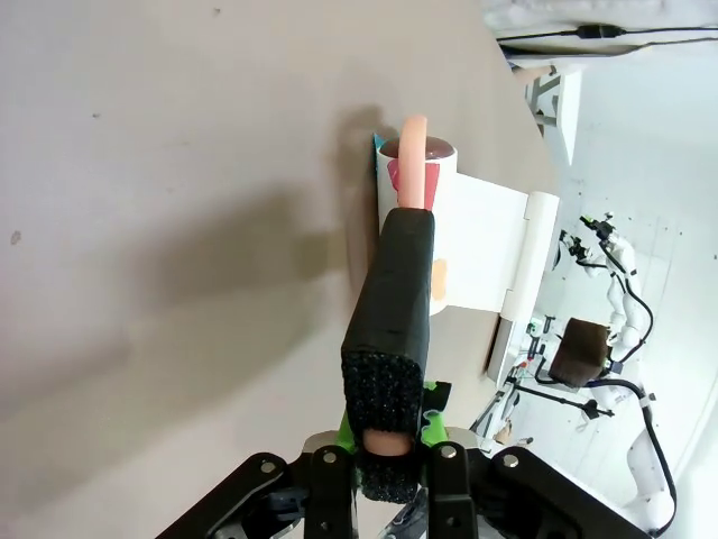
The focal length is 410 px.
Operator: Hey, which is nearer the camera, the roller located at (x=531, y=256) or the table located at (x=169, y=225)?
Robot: The table is in front.
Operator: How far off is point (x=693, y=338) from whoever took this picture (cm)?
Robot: The depth is 281.7cm.
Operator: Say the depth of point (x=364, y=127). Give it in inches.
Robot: 8.2in or so.
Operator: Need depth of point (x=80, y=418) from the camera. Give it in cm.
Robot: 11.1cm or so.
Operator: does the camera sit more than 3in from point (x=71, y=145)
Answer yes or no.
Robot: Yes.
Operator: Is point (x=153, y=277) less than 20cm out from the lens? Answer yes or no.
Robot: Yes.
